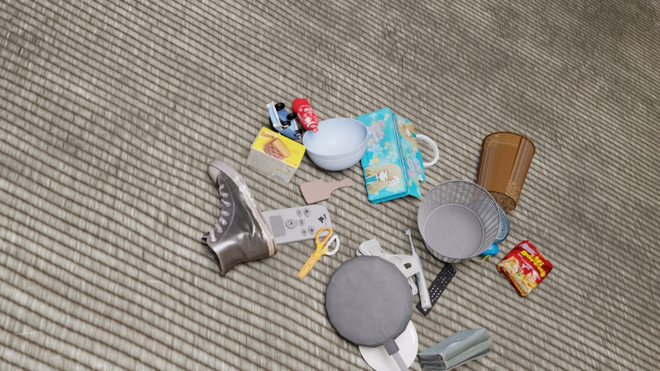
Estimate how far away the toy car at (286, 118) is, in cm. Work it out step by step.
Opposite edges: (279, 102), (292, 139)
Physical span ~ 8.6 cm
Span in the image = sqrt((292 - 279)**2 + (139 - 102)**2) = 39 px
Focal length ~ 470 px
Distance = focal length * physical span / span in the image = 470 * 8.6 / 39 = 103.6 cm
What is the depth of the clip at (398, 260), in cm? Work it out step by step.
Opposite edges: (357, 248), (417, 290)
Physical span ~ 15.4 cm
Span in the image = sqrt((417 - 357)**2 + (290 - 248)**2) = 73 px
Distance = focal length * physical span / span in the image = 470 * 15.4 / 73 = 99.2 cm
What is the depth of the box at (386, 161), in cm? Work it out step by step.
Opposite edges: (381, 108), (398, 197)
Physical span ~ 21.7 cm
Span in the image = sqrt((398 - 381)**2 + (197 - 108)**2) = 91 px
Distance = focal length * physical span / span in the image = 470 * 21.7 / 91 = 112.1 cm
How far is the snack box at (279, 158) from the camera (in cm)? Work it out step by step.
Opposite edges: (252, 144), (299, 166)
Physical span ~ 11.2 cm
Span in the image = sqrt((299 - 252)**2 + (166 - 144)**2) = 52 px
Distance = focal length * physical span / span in the image = 470 * 11.2 / 52 = 101.2 cm
